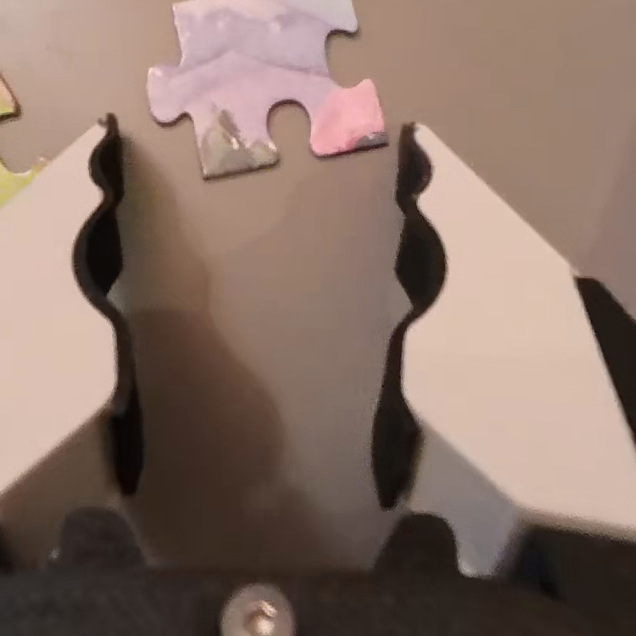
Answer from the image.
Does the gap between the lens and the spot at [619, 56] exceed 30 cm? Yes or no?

no

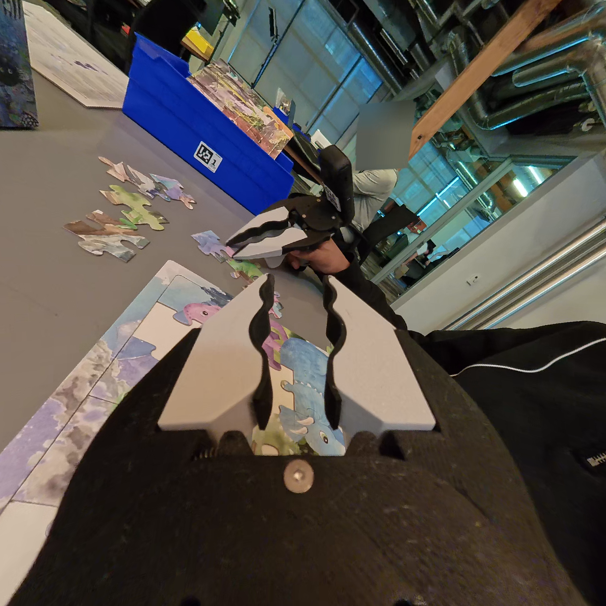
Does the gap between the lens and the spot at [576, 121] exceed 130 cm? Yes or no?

yes

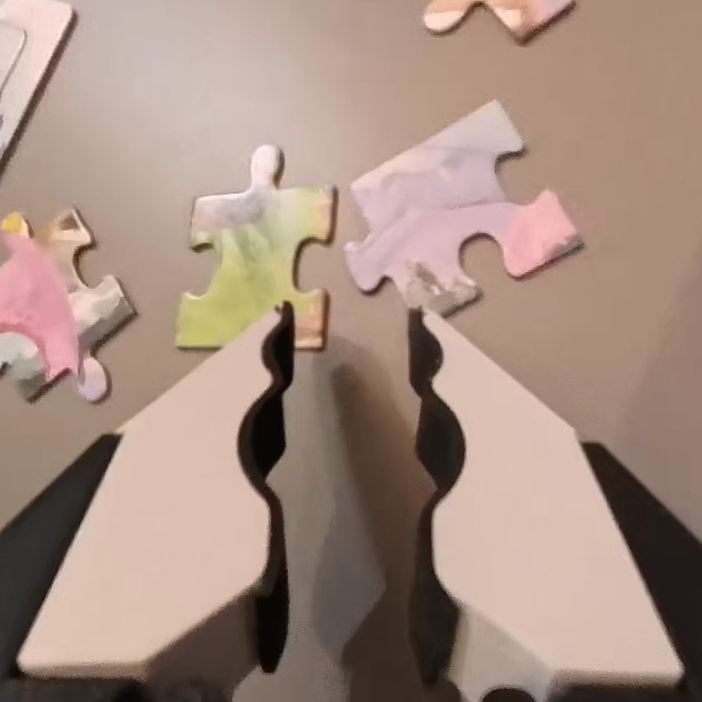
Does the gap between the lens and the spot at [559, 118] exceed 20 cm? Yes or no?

no

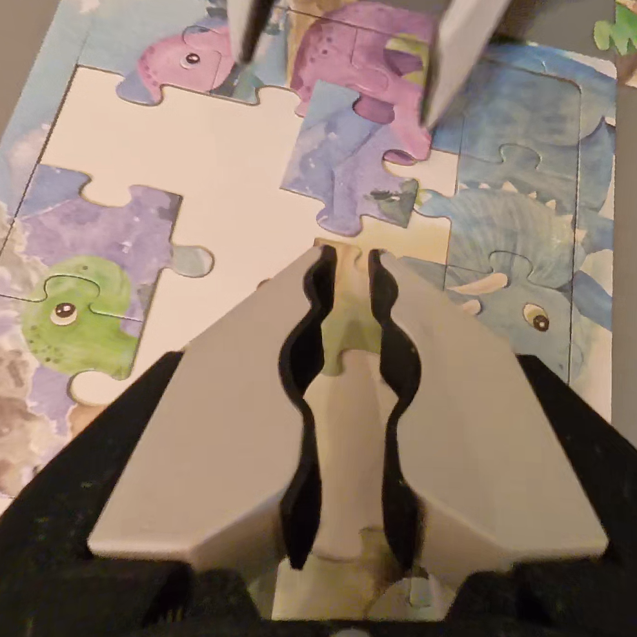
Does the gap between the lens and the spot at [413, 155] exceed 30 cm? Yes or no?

no

